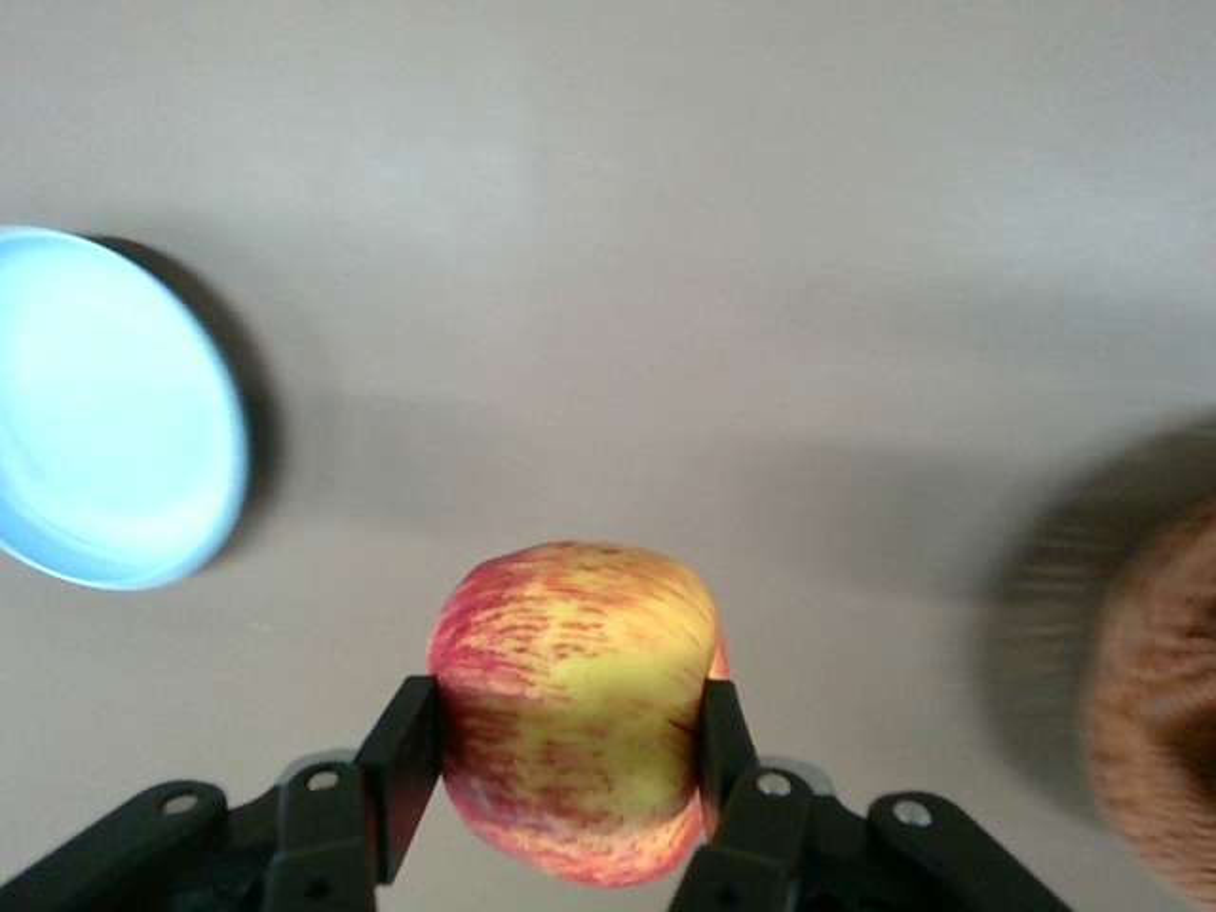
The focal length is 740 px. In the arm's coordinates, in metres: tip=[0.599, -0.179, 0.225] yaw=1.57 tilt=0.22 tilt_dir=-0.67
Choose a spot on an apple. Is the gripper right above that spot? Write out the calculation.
Apple: at (574, 734)
Going straight down, the gripper lands at: (567, 742)
Offset right in the picture: about 0.008 m
Offset up in the picture: about 0.023 m
Picture right, in the arm's axes = (cos(yaw), sin(yaw)) = (cos(1.57), sin(1.57)) = (0.001, 1.000)
Picture up, in the arm's axes = (-sin(yaw), cos(yaw)) = (-1.000, 0.001)
Move = offset right * picture right + offset up * picture up = 0.008 * (0.001, 1.000) + 0.023 * (-1.000, 0.001) = (-0.023, 0.008) m
Target = tip + move = (0.599, -0.179) + (-0.023, 0.008) = (0.576, -0.171) m
Length of the move = sqrt((-0.023)^2 + 0.008^2) = 0.024 m
Lined up (within 0.02 m)? 0.024 >= 0.02, so no
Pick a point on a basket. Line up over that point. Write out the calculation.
Basket: at (1159, 730)
Going straight down, the gripper lands at: (567, 742)
Offset right in the picture: about 0.246 m
Offset up in the picture: about -0.115 m
Picture right, in the arm's axes = (cos(yaw), sin(yaw)) = (cos(1.57), sin(1.57)) = (0.001, 1.000)
Picture up, in the arm's axes = (-sin(yaw), cos(yaw)) = (-1.000, 0.001)
Move = offset right * picture right + offset up * picture up = 0.246 * (0.001, 1.000) + (-0.115) * (-1.000, 0.001) = (0.115, 0.246) m
Target = tip + move = (0.599, -0.179) + (0.115, 0.246) = (0.714, 0.067) m
Length of the move = sqrt(0.115^2 + 0.246^2) = 0.272 m
Lined up before moving (within 0.02 m)? 0.272 >= 0.02, so no
